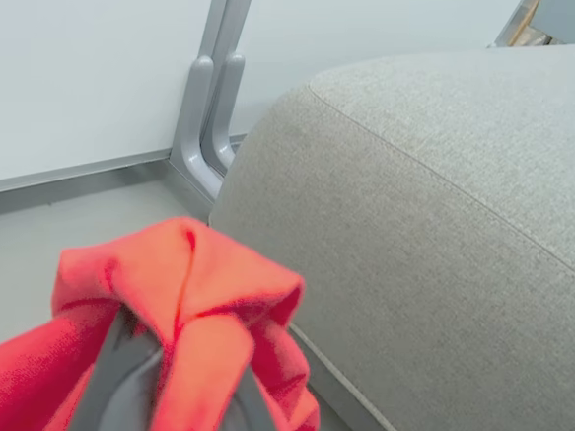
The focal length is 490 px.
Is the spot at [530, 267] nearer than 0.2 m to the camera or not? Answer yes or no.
no
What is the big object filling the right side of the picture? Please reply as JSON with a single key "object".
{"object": "upholstered grey seat"}
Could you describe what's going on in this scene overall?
A gripper at the bottom of the view is holding a bunched-up, bright red-orange cloth. Next to it is a rounded piece of furniture covered in light grey fabric. Behind them are a pale panel and some curved grey metal-looking supports.
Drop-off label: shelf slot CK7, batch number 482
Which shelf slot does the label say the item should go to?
Slot CK7
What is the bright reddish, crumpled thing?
A piece of cloth
